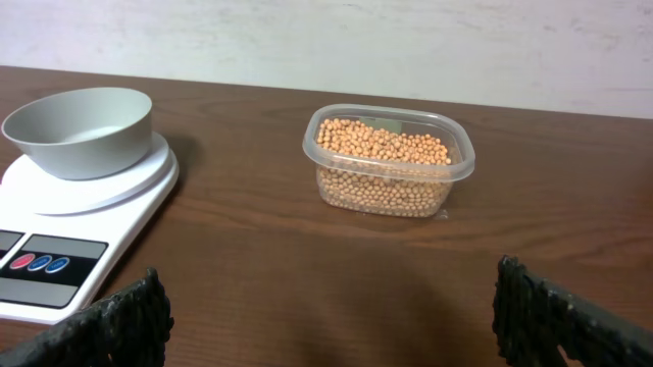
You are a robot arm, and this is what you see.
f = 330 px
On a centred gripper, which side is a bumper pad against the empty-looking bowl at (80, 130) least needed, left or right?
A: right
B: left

A

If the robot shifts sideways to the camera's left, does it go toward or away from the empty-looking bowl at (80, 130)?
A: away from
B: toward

B

